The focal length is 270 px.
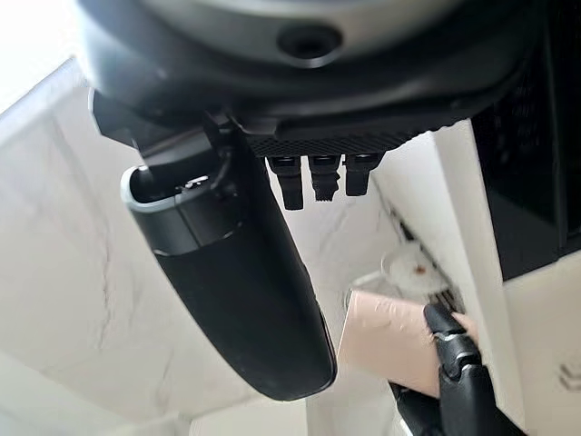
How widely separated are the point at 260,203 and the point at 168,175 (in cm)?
2.4

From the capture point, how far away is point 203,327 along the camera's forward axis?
91 millimetres

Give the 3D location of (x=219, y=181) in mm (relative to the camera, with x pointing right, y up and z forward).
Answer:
(-17, 11, 65)

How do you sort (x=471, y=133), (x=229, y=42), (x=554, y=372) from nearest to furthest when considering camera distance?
(x=229, y=42) < (x=471, y=133) < (x=554, y=372)

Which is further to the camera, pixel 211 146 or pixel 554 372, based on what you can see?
pixel 554 372

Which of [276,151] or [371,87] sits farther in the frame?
[276,151]

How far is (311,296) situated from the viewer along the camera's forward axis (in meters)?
0.105

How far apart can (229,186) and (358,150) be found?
0.124ft

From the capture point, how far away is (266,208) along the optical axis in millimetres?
77

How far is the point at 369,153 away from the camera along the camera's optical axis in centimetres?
8.4

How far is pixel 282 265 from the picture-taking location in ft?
0.278

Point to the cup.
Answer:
(392, 341)

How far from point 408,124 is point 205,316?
0.077 meters

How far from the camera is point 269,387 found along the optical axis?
108 millimetres

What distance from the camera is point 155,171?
6.3 cm

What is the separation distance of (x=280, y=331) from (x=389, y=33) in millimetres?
86

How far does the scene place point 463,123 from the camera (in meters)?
0.310

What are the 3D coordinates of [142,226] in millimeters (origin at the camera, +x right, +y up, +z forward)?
(-38, 0, 71)
